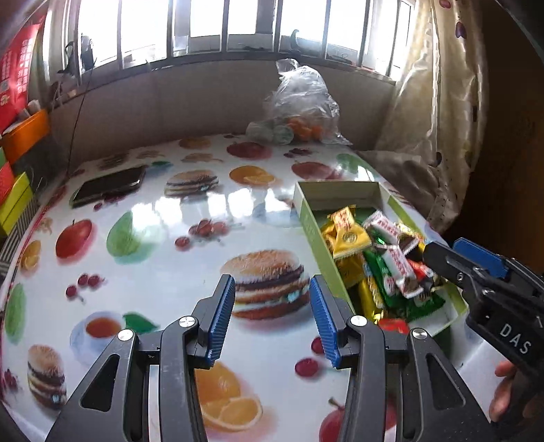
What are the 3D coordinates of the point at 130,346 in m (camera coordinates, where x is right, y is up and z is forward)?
(-0.051, -0.045, 0.054)

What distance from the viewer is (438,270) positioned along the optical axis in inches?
4.15

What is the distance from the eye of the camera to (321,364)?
0.504ft

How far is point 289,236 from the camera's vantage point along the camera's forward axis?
265 millimetres

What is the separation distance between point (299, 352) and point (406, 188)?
23.47 inches

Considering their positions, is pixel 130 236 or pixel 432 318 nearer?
pixel 432 318

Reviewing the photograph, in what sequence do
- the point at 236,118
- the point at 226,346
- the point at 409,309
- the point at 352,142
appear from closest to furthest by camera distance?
1. the point at 226,346
2. the point at 409,309
3. the point at 236,118
4. the point at 352,142

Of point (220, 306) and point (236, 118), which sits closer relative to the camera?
point (220, 306)

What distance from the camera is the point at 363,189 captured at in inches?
12.66

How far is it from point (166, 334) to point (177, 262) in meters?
0.172

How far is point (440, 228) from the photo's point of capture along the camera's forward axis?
50.9 cm

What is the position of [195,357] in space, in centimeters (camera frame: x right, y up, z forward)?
(-2.6, -4.7, 6.0)

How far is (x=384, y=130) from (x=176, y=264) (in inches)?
28.95

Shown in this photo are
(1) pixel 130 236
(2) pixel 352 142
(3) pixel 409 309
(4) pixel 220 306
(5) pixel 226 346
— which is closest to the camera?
(4) pixel 220 306

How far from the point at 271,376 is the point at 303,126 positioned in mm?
474

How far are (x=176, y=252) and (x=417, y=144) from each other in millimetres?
765

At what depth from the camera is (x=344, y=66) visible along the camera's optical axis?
497mm

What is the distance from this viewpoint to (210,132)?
515 millimetres

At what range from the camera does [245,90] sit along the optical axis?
0.480 metres

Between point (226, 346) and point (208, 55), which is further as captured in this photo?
point (208, 55)

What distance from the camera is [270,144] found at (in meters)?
0.474

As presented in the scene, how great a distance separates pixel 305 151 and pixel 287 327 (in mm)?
382

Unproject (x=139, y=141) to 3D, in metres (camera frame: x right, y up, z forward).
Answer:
(-0.352, 0.215, 0.460)
